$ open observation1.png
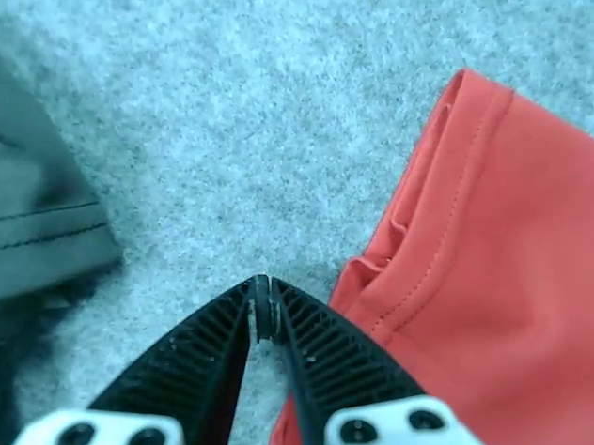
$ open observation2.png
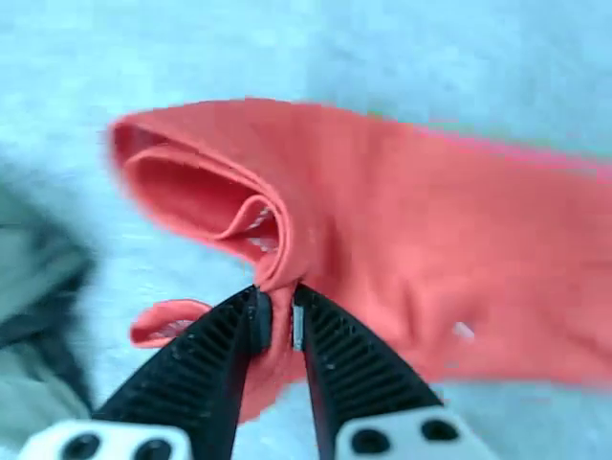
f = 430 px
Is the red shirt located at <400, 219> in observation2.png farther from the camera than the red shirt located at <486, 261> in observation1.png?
yes
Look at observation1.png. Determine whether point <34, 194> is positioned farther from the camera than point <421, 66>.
no
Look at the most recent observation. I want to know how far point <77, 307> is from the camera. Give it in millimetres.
235
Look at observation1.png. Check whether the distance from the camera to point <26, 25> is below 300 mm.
yes
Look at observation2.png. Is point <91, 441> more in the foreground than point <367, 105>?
yes
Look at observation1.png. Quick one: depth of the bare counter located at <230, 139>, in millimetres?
136
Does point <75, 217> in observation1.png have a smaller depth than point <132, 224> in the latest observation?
yes
